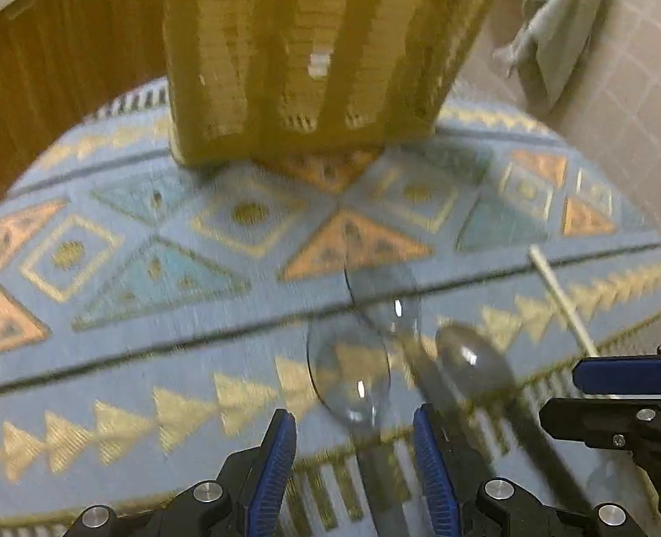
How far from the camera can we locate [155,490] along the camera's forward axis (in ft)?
0.395

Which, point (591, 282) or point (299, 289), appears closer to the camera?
point (299, 289)

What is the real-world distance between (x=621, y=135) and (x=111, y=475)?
0.662m

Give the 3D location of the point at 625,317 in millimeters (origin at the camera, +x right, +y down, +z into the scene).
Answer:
(209, 27, 215)

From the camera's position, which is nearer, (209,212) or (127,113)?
(209,212)

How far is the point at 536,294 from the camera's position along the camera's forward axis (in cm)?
20.8

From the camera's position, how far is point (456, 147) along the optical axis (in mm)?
278

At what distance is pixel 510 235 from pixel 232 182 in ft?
0.577

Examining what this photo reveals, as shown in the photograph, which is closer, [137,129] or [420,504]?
[420,504]

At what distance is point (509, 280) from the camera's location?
21.0 cm

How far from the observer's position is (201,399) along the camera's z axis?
0.145 m

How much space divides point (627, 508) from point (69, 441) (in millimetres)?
288

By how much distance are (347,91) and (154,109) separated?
14.6cm

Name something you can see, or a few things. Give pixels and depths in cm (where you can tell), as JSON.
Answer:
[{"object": "clear spoon", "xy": [357, 376]}, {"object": "blue patterned cloth", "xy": [107, 298], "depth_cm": 16.2}, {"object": "hanging grey towel", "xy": [563, 17]}, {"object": "yellow slatted utensil basket", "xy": [319, 29], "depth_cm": 17.0}, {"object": "grey spoon", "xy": [473, 357], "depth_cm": 17.5}]

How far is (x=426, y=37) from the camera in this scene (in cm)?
19.4

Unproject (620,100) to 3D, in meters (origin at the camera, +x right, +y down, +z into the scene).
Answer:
(0.416, -0.272, 0.411)

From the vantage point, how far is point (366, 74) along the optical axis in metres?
0.204

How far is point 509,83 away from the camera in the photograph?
65.7 cm
